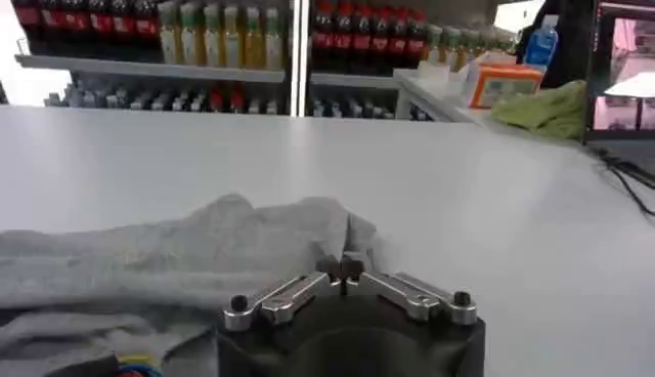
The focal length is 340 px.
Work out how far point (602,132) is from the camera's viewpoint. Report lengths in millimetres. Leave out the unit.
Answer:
598
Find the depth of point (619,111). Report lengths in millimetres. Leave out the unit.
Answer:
602
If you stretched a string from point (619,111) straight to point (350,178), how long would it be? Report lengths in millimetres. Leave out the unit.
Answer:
546
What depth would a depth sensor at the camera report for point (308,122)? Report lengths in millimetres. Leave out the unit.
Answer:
578
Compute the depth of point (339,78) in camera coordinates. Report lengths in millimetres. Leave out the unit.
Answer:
1280
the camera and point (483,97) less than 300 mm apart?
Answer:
no
